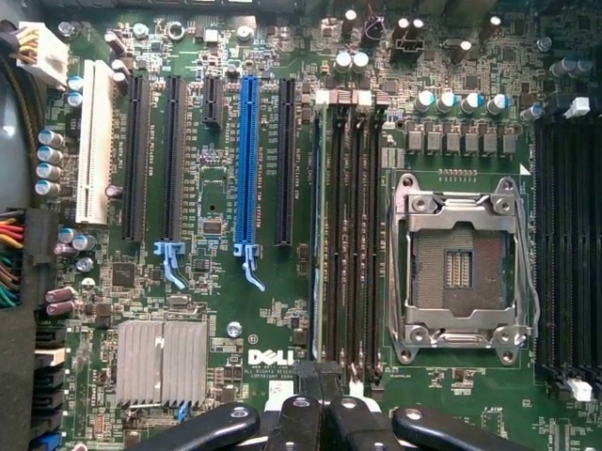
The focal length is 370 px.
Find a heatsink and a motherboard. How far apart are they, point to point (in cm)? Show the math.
Heatsink: pixel (162, 356), depth ≈ 19.4 cm
Motherboard: pixel (283, 192), depth ≈ 19.6 cm
Offset across the image ≈ 10.8 cm
Depth offset = 19.6 - 19.4 = 0.2 cm
Distance = √(offset across the image² + depth offset²) = √(10.8² + 0.2²) = 10.8 cm
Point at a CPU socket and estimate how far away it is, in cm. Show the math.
Position in the image: (458, 262)
Opposite edges: (458, 347), (459, 192)
Apparent size = √((459 - 458)² + (347 - 192)²) = 155 px
True size ≈ 8.4 cm
Depth = focal length × true size / apparent size = 370 × 8.4 / 155 = 20.1 cm
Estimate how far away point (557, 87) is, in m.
0.211
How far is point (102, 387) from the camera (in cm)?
20.0
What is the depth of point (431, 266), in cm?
20.2
